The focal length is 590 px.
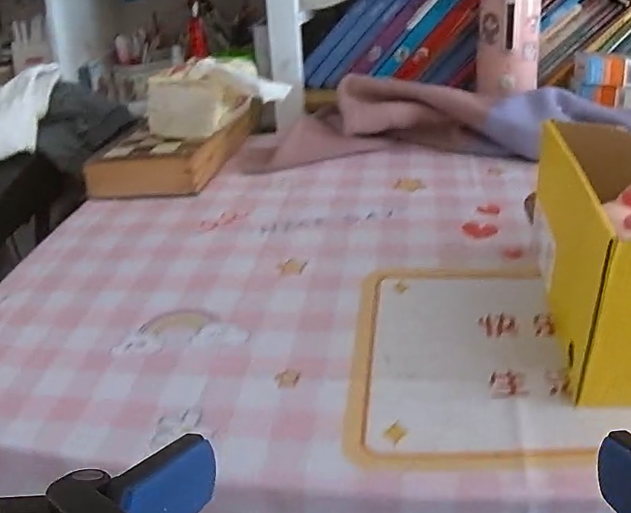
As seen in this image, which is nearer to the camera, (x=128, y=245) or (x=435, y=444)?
(x=435, y=444)

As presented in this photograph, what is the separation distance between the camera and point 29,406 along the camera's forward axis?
37.1 cm

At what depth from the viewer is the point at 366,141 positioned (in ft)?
2.386

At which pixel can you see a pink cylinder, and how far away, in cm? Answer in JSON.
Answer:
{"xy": [511, 40], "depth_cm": 70.1}

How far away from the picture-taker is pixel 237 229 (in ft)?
1.876

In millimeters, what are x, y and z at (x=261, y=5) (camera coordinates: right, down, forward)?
(-98, -409, 912)

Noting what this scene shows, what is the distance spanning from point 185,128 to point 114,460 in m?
0.437

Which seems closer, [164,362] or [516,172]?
[164,362]

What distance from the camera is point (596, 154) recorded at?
1.474 ft

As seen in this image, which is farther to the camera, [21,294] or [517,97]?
[517,97]

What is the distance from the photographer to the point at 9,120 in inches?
28.98

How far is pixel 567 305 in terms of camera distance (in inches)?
14.25

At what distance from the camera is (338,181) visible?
65.7 centimetres

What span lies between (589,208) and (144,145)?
53.1 cm

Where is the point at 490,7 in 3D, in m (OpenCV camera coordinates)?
(0.218, -0.329, 0.706)

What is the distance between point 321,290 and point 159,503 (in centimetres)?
35.9

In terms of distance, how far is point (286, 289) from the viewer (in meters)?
0.473
